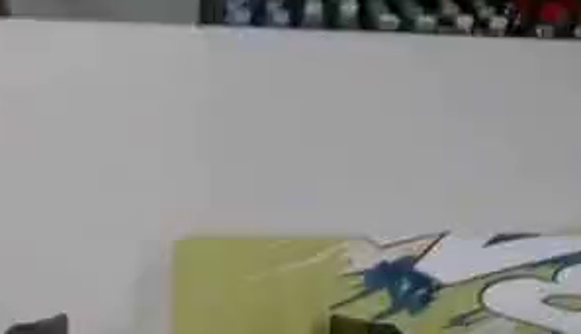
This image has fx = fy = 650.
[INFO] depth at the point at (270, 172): 14.3 inches
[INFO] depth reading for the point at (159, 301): 10.4 inches
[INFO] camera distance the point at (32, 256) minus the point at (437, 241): -1.7 inches
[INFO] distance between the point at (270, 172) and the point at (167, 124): 3.2 inches
